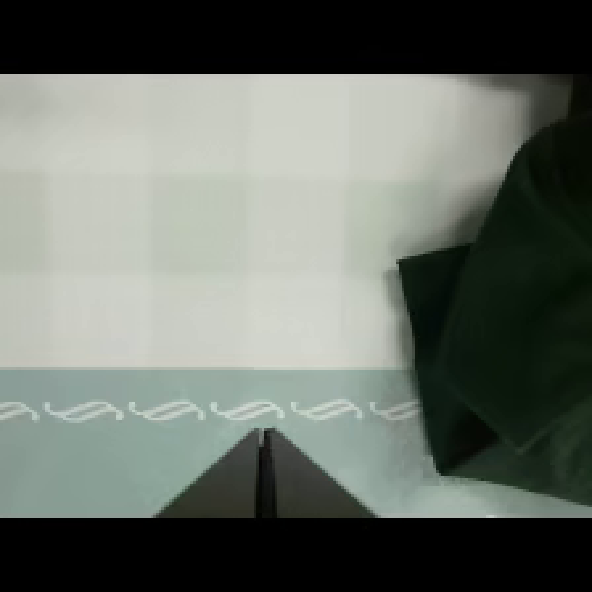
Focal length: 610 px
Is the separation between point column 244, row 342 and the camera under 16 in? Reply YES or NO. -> YES
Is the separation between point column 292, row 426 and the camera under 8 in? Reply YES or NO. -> NO
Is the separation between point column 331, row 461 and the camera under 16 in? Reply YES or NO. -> YES
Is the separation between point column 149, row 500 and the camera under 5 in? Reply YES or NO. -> NO
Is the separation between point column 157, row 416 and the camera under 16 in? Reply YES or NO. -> YES
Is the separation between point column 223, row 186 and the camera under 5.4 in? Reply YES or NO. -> NO
